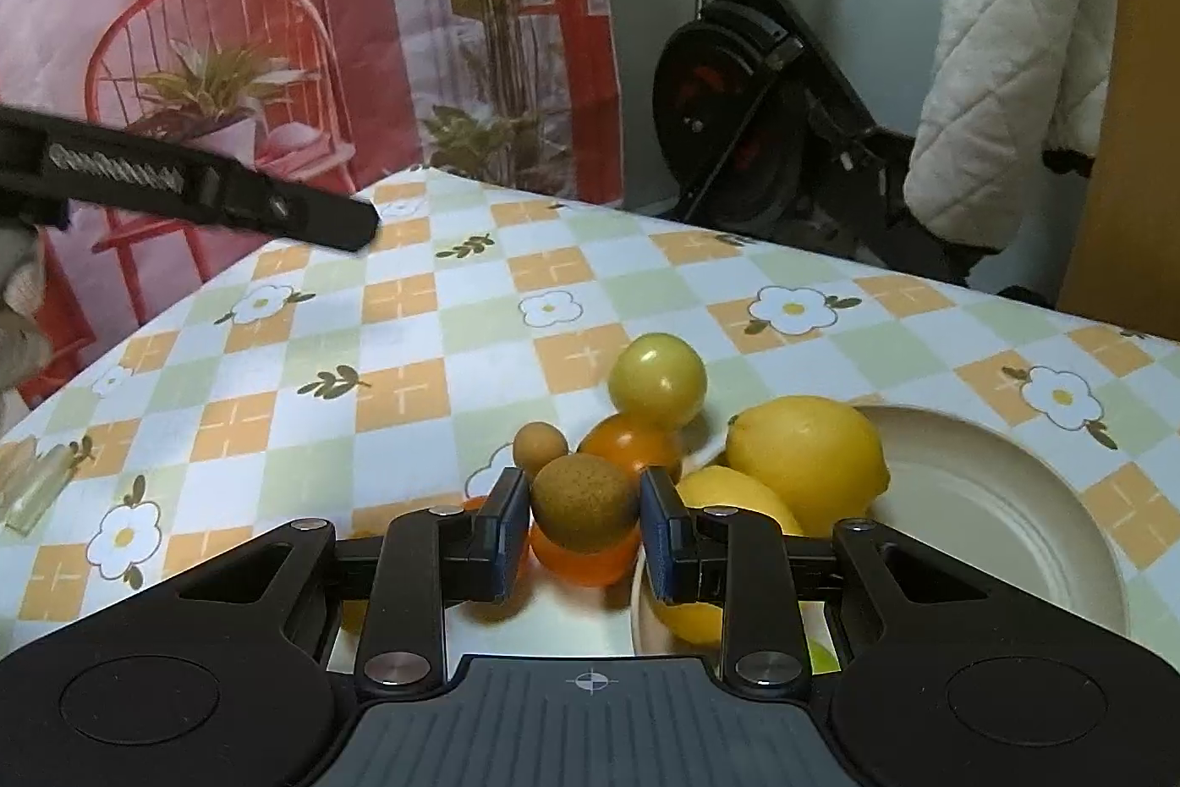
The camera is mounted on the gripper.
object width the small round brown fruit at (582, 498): 2 cm.
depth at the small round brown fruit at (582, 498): 14 cm.
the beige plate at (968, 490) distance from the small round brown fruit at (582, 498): 20 cm.
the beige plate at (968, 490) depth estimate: 24 cm.
